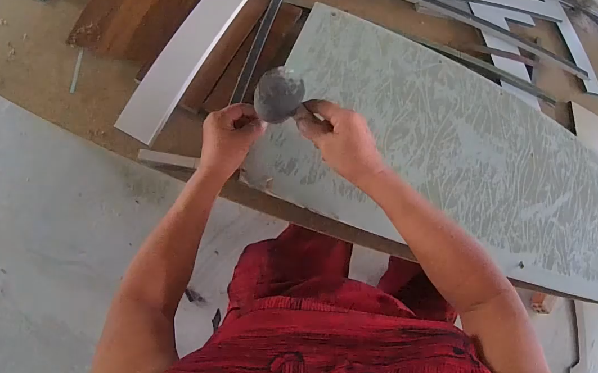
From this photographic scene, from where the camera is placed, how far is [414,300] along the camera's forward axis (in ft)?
2.116

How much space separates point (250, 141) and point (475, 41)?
0.565 metres

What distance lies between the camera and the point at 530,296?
1.150m

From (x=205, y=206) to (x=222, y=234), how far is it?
698mm

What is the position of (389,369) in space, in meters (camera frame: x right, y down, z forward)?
(0.068, 0.143, 0.233)

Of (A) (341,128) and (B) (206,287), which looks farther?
(B) (206,287)

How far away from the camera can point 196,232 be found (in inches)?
16.23

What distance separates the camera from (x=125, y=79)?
52.7 cm

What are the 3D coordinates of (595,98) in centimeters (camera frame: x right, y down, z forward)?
(87.6, -22.8, 71.5)

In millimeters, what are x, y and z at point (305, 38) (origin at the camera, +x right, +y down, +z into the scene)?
(10, -248, 543)

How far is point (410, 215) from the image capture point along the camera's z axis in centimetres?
36.2

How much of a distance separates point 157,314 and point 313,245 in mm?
309

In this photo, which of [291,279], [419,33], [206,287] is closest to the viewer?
[291,279]

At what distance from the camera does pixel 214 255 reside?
1.047m

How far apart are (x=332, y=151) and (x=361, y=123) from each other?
0.157 ft

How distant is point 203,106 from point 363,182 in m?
0.300

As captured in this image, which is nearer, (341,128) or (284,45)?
(341,128)

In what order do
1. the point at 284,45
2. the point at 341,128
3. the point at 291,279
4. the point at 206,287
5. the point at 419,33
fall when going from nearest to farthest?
1. the point at 341,128
2. the point at 291,279
3. the point at 284,45
4. the point at 419,33
5. the point at 206,287

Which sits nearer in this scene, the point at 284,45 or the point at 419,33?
the point at 284,45

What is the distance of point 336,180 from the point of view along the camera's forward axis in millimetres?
486

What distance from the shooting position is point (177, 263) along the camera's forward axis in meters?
0.381

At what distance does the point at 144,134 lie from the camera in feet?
1.584

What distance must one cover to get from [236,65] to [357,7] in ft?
0.987
